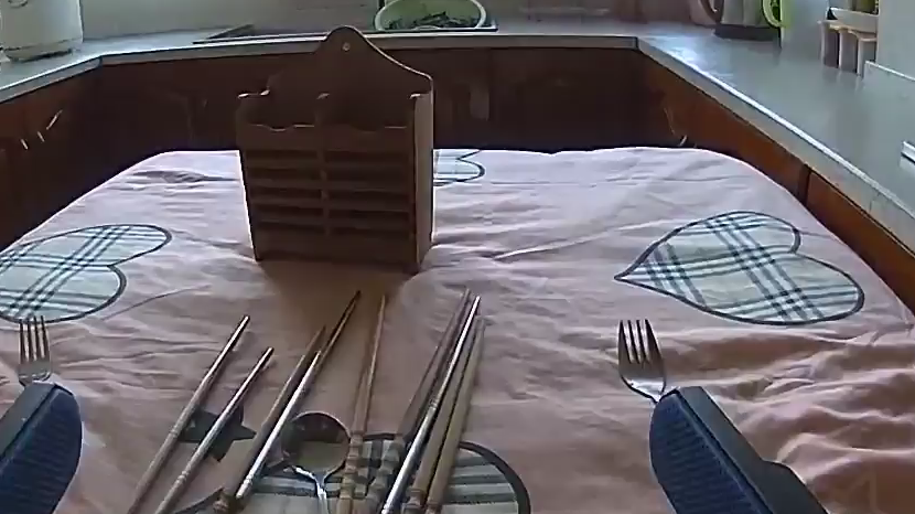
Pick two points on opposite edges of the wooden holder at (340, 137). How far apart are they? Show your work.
Physical size ≈ 17.9 cm
Opposite edges: (334, 31), (334, 261)
Apparent size = 261 - 31 = 230 px
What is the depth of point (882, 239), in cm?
44.7
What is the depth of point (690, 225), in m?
0.52
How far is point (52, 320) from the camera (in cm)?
43.6
